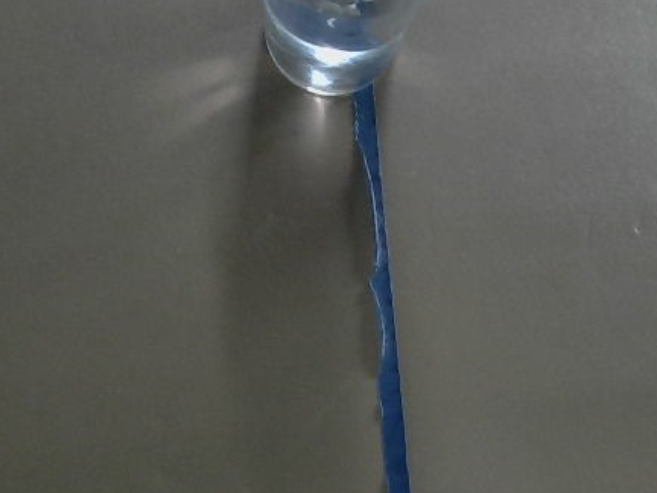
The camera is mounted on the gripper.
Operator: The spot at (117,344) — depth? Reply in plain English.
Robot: Relative to the camera, the spot at (117,344) sits at a depth of 30.2 cm.
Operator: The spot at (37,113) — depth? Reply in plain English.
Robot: Relative to the camera, the spot at (37,113) sits at a depth of 30.5 cm.
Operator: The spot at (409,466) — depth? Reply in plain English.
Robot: Relative to the camera, the spot at (409,466) sits at a depth of 30.9 cm.
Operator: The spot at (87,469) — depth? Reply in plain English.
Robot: Relative to the camera, the spot at (87,469) sits at a depth of 29.7 cm.
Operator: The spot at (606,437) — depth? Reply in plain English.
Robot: Relative to the camera, the spot at (606,437) sits at a depth of 31.9 cm.
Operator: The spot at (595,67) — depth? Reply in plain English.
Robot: Relative to the camera, the spot at (595,67) sits at a depth of 33.1 cm.
